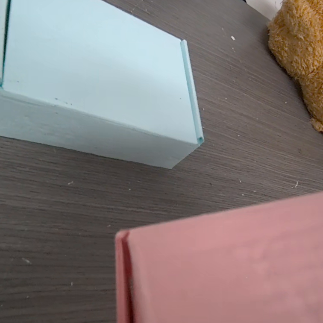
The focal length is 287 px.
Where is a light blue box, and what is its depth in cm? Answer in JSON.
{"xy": [93, 66], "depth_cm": 19.4}
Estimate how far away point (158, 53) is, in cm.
23.7
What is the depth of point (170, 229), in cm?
6.9
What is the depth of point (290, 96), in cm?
43.9
